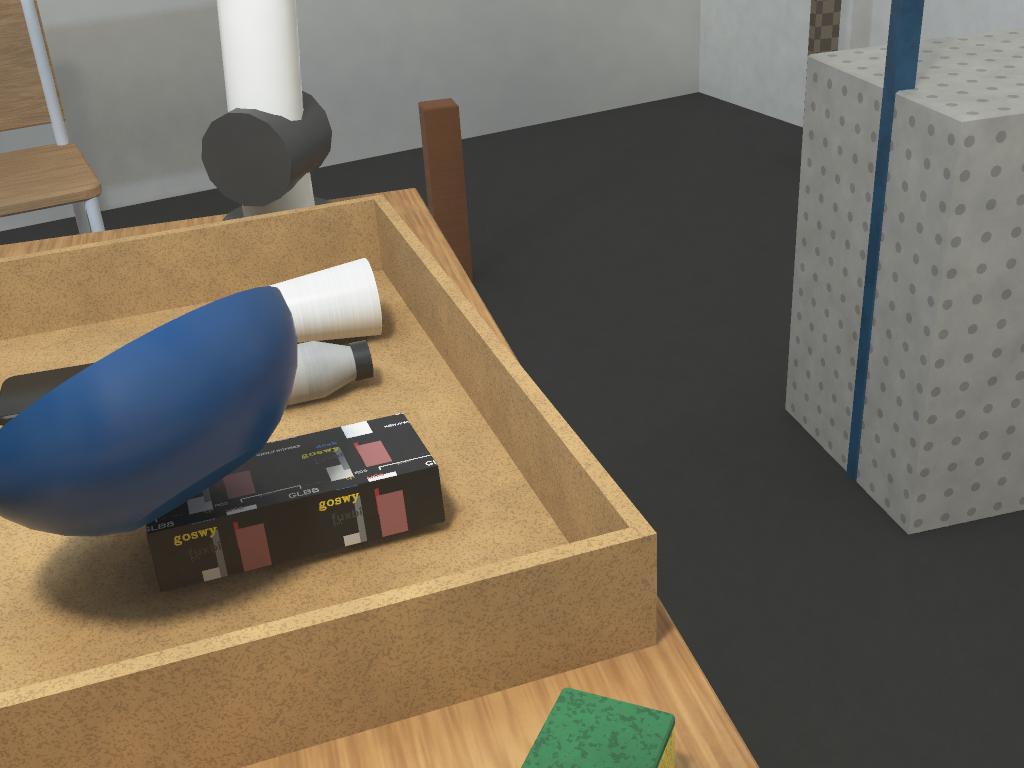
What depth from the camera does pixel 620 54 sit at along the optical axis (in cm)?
438.8

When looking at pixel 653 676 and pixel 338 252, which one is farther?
pixel 338 252

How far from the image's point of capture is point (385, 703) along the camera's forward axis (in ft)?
1.905

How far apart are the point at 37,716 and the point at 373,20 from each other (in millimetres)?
3666

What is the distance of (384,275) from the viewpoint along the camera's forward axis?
1.105 m

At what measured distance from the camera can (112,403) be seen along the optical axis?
1.810 ft

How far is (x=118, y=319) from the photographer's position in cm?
105.0

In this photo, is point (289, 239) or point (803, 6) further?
point (803, 6)

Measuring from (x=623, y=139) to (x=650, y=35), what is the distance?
1.886ft

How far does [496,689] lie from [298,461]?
213 mm

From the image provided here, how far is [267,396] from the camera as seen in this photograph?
2.019 ft

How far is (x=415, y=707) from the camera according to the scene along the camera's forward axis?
58.9cm

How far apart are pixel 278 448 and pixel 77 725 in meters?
0.258

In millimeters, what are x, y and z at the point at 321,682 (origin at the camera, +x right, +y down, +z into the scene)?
(-93, 146, 561)

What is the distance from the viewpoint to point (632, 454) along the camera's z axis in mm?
2249

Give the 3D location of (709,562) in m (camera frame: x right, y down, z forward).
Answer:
(0.334, 0.302, 1.935)

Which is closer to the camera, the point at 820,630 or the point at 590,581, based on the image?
the point at 590,581
